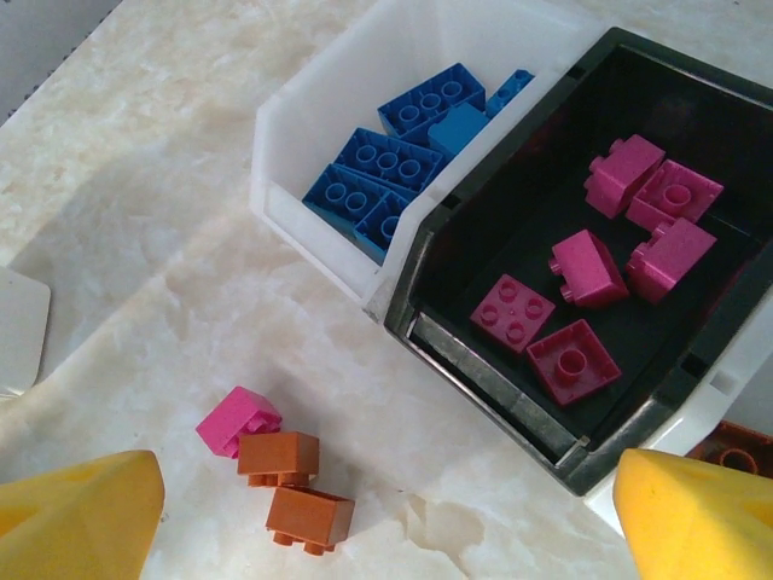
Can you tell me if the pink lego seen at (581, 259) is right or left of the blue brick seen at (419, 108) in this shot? right
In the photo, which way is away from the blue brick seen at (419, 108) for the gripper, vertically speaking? down
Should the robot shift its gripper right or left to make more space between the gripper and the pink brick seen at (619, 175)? left
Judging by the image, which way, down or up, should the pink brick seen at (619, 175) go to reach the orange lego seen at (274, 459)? down
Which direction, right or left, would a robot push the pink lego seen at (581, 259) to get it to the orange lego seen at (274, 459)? left
